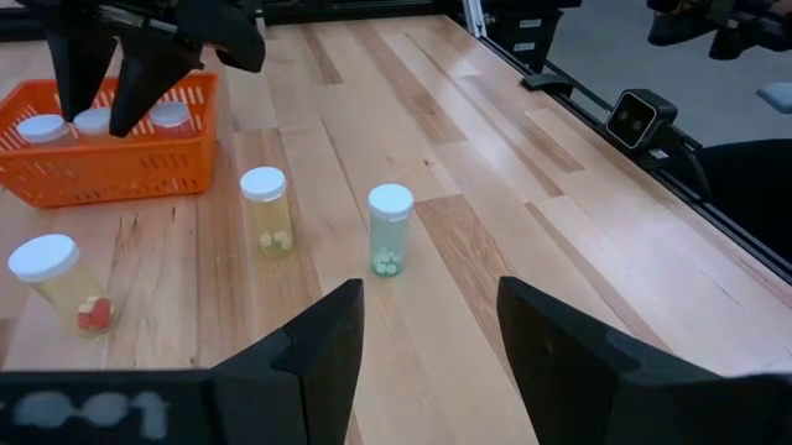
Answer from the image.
* **the pill bottle located at 45,265 depth:** 19.0 cm
* **the pill bottle located at 45,265 longest dimension:** 6.3 cm
* **Euclidean distance the pill bottle located at 45,265 to the orange basket located at 155,165:** 11.8 cm
